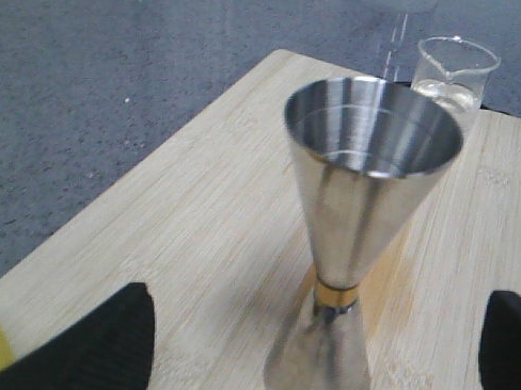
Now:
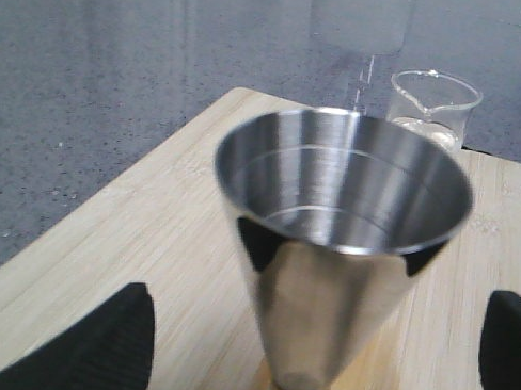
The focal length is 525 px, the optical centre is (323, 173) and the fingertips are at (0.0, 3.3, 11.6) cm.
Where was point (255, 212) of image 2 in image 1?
[308, 149]
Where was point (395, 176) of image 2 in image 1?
[409, 128]
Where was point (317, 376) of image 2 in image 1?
[350, 271]
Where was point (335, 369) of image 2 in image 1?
[364, 266]
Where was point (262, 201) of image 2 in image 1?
[315, 144]
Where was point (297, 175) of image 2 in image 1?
[338, 127]
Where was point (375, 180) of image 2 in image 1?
[394, 131]
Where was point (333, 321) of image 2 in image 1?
[363, 226]
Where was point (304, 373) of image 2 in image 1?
[341, 268]
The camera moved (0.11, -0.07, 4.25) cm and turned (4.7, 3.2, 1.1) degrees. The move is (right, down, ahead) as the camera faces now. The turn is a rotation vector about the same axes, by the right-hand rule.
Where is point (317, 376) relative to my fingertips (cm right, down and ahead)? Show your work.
Same point in image 1: (350, 271)
Lens distortion: small
Without the rotation = (350, 271) rotated by (-4.7, -3.2, -1.1) degrees = (323, 316)
Disparity in y = 316 − 376 = -60 px
Pixels from centre = 316 − 173 = 143 px
Depth = (focal length × move down − pixels from centre × move ahead) ÷ disparity = (525 × (-0.07) − 143 × 4.25) ÷ (-60) = (-36.75 − 607.75) ÷ (-60) = -644.5 ÷ (-60) = 10.7 cm
Right of the camera = (x − centre x) × depth ÷ focal length = (317 − 323) × 10.7 ÷ 525 = -0.1 cm
Down from the camera = (y − centre y) × depth ÷ focal length = (376 − 173) × 10.7 ÷ 525 = 4.1 cm
From the fingertips = (right, down, depth) − fingertips = (-0.1, 4.1, 10.7) − (0.0, 3.3, 11.6) = (-0.1, 0.8, -0.9) cm
Between the fingers? yes
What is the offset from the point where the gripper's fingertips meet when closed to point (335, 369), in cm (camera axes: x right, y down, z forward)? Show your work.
Same point in image 1: (364, 266)
Lens distortion: small
Without the rotation = (364, 266) rotated by (-4.7, -3.2, -1.1) degrees = (337, 310)
Disparity in y = 310 − 369 = -59 px
Pixels from centre = 310 − 173 = 137 px
Depth = (focal length × move down − pixels from centre × move ahead) ÷ disparity = (525 × (-0.07) − 137 × 4.25) ÷ (-59) = (-36.75 − 582.25) ÷ (-59) = -619 ÷ (-59) = 10.5 cm
Right of the camera = (x − centre x) × depth ÷ focal length = (335 − 323) × 10.5 ÷ 525 = 0.2 cm
Down from the camera = (y − centre y) × depth ÷ focal length = (369 − 173) × 10.5 ÷ 525 = 3.9 cm
From the fingertips = (right, down, depth) − fingertips = (0.2, 3.9, 10.5) − (0.0, 3.3, 11.6) = (0.2, 0.6, -1.1) cm
Between the fingers? yes
